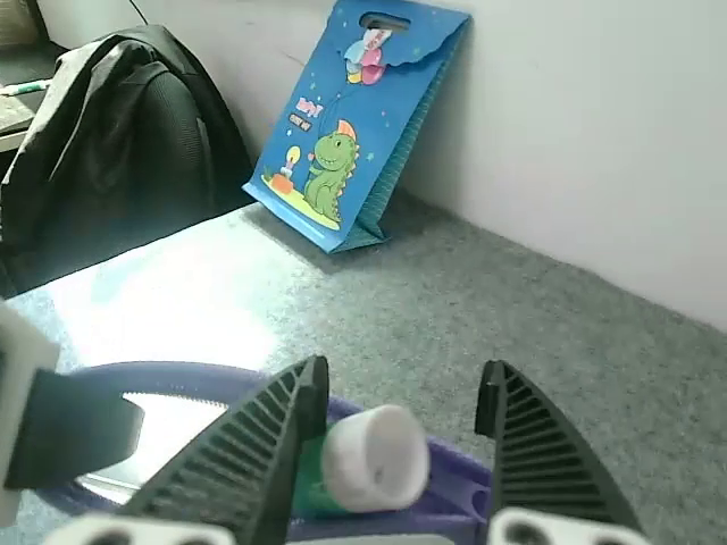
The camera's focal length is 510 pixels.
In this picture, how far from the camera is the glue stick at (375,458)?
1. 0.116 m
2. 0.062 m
1
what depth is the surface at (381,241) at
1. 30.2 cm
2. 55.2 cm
2
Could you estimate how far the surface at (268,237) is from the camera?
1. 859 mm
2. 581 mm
2
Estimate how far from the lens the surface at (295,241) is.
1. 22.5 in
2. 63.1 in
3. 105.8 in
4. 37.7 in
1
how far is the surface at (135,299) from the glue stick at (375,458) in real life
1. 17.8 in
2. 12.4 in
1
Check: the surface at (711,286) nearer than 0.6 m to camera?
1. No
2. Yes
2
